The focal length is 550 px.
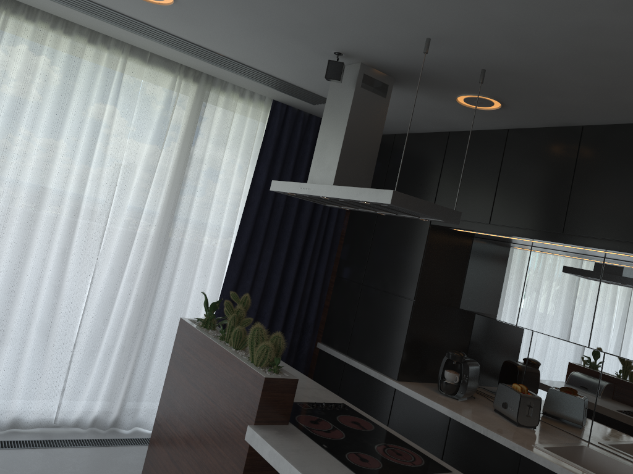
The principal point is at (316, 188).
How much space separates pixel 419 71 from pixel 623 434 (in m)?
2.40

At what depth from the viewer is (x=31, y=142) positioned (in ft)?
11.0

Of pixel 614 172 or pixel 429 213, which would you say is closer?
pixel 429 213

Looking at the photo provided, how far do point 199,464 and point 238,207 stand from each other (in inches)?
75.2

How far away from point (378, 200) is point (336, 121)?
0.73 meters

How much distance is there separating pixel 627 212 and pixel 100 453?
11.0 feet

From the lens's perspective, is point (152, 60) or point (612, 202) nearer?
point (612, 202)

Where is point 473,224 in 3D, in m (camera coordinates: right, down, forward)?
(1.02, 0.23, 3.54)

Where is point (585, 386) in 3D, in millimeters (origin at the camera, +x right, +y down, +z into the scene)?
(1672, 1230, 3392)

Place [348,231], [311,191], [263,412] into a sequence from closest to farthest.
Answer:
[263,412] → [311,191] → [348,231]

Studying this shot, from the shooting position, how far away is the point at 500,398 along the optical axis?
11.4ft

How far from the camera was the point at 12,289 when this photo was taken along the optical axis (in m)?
3.31

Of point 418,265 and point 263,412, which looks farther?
point 418,265

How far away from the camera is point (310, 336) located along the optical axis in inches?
177

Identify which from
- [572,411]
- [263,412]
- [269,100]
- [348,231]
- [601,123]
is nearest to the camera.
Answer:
[263,412]

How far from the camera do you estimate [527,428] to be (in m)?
3.31

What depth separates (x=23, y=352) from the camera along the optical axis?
133 inches

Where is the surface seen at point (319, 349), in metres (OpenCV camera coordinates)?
(0.03, 1.33, 4.51)

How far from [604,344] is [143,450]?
9.61 ft

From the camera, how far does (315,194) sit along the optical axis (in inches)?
109

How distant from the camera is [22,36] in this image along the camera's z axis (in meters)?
3.33

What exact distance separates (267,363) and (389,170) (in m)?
2.23

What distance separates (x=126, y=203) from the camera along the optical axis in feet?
12.2
